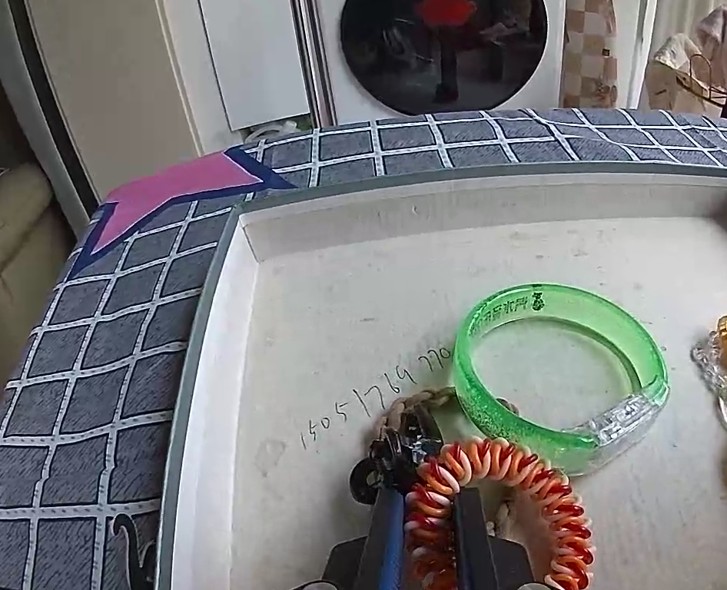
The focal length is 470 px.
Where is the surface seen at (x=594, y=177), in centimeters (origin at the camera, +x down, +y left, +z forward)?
(-6.4, -11.4, 21.7)

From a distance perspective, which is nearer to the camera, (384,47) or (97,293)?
(97,293)

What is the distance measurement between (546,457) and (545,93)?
1255 mm

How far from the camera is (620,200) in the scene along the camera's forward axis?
22.3 centimetres

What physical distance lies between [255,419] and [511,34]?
1.159 metres

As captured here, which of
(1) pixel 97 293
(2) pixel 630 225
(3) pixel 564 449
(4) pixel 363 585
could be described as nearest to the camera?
(4) pixel 363 585

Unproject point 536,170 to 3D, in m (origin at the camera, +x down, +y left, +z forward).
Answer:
(-0.064, -0.082, 0.218)

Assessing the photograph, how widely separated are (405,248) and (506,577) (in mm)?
171

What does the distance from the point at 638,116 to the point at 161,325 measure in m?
0.393

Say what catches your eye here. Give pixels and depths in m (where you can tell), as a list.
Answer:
- green bangle [560,376]
- orange coil band [502,518]
- shallow white tray [210,333]: 0.171 m

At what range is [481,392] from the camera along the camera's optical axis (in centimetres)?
13.7

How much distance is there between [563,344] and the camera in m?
0.170

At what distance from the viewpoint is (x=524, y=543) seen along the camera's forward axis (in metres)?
0.111

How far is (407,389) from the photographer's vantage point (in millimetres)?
167

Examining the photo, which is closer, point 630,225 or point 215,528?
point 215,528

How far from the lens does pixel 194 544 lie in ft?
0.381

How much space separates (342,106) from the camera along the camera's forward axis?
1134 mm

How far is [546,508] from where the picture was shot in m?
0.111
